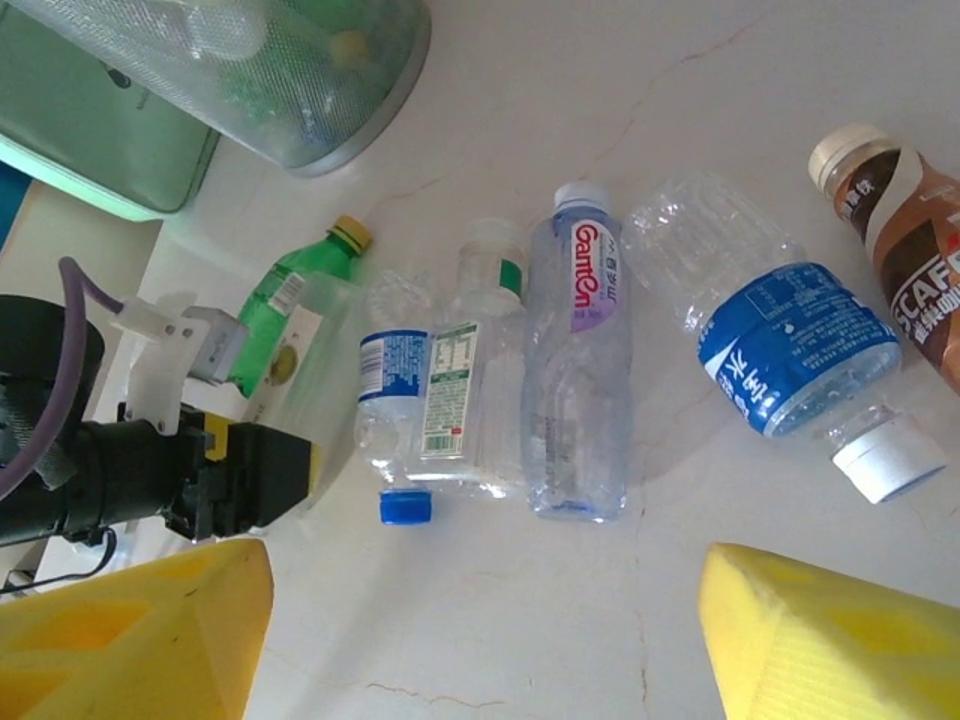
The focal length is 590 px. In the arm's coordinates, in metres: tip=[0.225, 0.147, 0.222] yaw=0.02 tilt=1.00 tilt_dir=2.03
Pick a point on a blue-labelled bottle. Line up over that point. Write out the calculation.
Blue-labelled bottle: pixel (795, 351)
Where the gripper would land: (748, 596)
Offset right in the image ≈ 0.042 m
Offset up in the image ≈ 0.083 m
Image right, in the arm's axes = (cos(yaw), sin(yaw)) = (cos(0.02), sin(0.02)) = (1.000, 0.020)
Image up, in the arm's axes = (-sin(yaw), cos(yaw)) = (-0.020, 1.000)
Move = offset right · image right + offset up · image up = 0.042 · (1.000, 0.020) + 0.083 · (-0.020, 1.000) = (0.040, 0.084) m
Target = tip + move = (0.225, 0.147) + (0.040, 0.084) = (0.265, 0.231) m
Length of the move = √(0.040² + 0.084²) = 0.093 m
Lined up to begin with (within 0.02 m)? 0.093 ≥ 0.02, so no
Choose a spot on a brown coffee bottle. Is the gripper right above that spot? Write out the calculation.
Brown coffee bottle: pixel (909, 227)
Where the gripper would land: (748, 596)
Offset right in the image ≈ 0.089 m
Offset up in the image ≈ 0.131 m
Image right, in the arm's axes = (cos(yaw), sin(yaw)) = (cos(0.02), sin(0.02)) = (1.000, 0.020)
Image up, in the arm's axes = (-sin(yaw), cos(yaw)) = (-0.020, 1.000)
Move = offset right · image right + offset up · image up = 0.089 · (1.000, 0.020) + 0.131 · (-0.020, 1.000) = (0.086, 0.133) m
Target = tip + move = (0.225, 0.147) + (0.086, 0.133) = (0.311, 0.280) m
Length of the move = √(0.086² + 0.133²) = 0.158 m
Lined up (within 0.02 m)? 0.158 ≥ 0.02, so no
